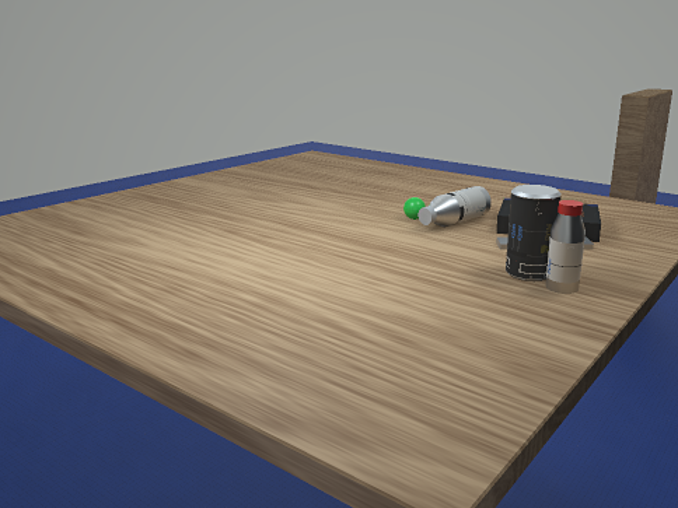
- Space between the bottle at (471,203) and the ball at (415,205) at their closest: 1.8 centimeters
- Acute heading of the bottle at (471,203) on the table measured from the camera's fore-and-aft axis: 50 degrees
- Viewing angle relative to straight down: 70 degrees
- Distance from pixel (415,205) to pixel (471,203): 9.8 centimeters
